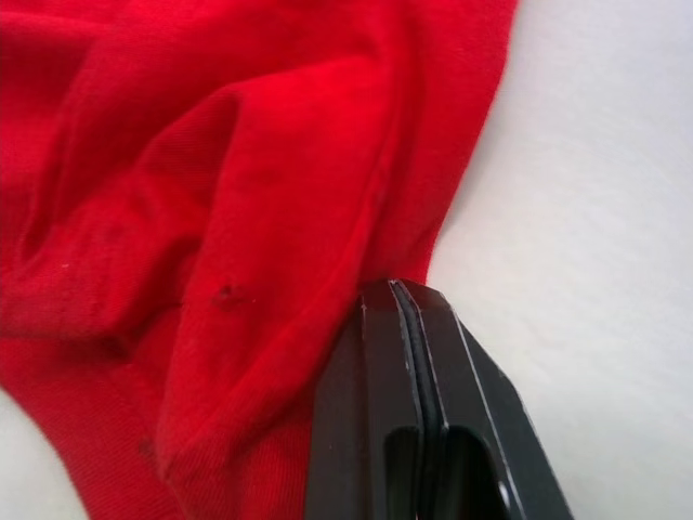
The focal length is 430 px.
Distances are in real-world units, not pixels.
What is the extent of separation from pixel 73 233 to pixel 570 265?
116 millimetres

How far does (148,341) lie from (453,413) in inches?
2.83

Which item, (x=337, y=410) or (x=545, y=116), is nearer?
(x=337, y=410)

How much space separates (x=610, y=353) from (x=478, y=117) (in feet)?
0.190

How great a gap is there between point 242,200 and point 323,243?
0.019 m

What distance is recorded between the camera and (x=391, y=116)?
9.2 cm

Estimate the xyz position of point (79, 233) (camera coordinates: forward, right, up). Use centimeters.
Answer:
(10.0, -6.3, 0.6)

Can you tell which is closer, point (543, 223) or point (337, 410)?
point (337, 410)

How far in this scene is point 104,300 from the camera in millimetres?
93

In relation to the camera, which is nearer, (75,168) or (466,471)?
(466,471)

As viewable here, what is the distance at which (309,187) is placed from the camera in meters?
0.090

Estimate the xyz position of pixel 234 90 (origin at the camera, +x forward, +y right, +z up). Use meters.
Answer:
(0.096, -0.025, 0.038)

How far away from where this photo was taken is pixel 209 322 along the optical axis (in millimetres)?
82

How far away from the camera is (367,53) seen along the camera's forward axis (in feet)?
0.323

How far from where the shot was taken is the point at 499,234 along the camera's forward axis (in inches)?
4.00

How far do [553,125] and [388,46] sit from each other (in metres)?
0.045

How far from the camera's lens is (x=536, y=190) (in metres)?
0.103

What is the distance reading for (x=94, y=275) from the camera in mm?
94

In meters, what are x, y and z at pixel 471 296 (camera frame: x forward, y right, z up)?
(0.099, 0.029, -0.009)

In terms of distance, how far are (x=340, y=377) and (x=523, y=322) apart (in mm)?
50

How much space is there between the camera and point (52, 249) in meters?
0.100
